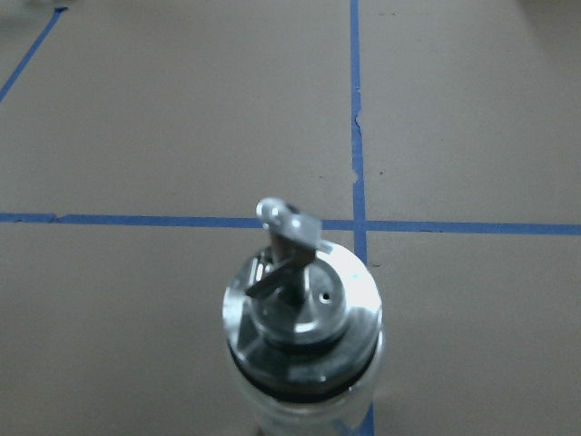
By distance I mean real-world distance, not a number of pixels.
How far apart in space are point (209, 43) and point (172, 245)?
0.953 feet

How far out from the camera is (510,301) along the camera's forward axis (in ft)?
1.00

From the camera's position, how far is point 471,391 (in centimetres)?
27.1

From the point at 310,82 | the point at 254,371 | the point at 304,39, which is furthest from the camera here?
the point at 304,39

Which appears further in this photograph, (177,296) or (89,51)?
(89,51)

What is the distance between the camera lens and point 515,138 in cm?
39.8

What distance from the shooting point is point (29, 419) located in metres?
0.27

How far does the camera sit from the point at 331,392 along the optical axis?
13.7 centimetres

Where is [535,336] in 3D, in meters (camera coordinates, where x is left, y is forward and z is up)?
(-0.168, 0.290, -0.083)

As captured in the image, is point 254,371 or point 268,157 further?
point 268,157

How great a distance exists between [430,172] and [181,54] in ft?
1.07

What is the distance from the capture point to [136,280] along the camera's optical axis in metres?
0.33

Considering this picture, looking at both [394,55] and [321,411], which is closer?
[321,411]

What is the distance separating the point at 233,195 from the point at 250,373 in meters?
0.25

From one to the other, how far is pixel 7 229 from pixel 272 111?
0.27 m

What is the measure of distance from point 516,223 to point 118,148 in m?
0.37

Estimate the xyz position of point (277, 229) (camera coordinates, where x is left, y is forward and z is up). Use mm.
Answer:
(4, 116, -4)

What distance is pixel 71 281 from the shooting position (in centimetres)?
33.2

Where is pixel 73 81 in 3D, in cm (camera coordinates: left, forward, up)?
(25.2, 48.2, 15.6)

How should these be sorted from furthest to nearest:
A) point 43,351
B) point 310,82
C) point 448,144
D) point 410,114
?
point 310,82 > point 410,114 > point 448,144 > point 43,351

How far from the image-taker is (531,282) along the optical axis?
31.3cm

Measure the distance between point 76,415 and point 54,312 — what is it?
8.2 cm

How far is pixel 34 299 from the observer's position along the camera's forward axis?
1.063 feet
